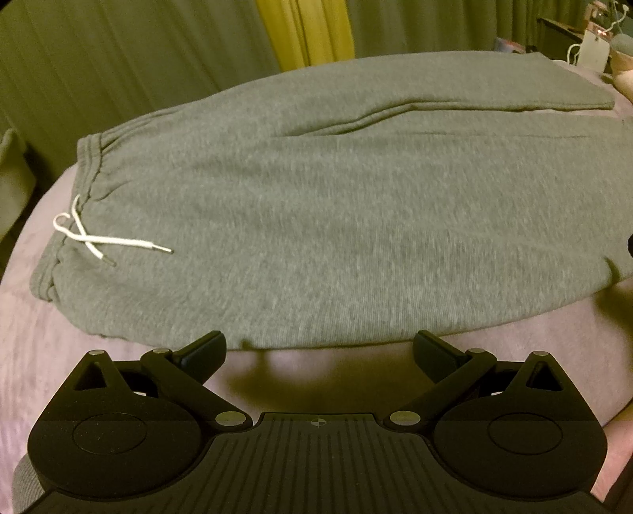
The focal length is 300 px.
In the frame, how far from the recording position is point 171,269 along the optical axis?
0.231 metres

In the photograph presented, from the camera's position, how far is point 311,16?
0.800m

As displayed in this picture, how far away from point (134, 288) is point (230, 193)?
125mm

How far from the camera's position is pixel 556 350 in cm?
15.3

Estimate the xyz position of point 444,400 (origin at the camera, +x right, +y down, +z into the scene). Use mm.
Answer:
(33, 37, 67)

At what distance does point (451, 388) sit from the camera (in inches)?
2.83

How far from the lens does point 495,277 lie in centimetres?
19.3

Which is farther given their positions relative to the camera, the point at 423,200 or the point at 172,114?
the point at 172,114

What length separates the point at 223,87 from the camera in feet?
3.231

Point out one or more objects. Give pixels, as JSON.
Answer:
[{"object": "pink bedcover", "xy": [24, 336]}]

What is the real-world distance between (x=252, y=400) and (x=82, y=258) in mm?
239

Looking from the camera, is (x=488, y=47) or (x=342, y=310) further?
(x=488, y=47)

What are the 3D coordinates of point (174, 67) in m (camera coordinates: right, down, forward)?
(-0.546, -0.744, 0.848)

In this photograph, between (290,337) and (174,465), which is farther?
(290,337)

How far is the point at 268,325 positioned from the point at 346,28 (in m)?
1.166

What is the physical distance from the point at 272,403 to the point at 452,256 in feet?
0.541

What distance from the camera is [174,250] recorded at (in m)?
0.241

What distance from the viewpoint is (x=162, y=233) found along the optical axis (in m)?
0.253
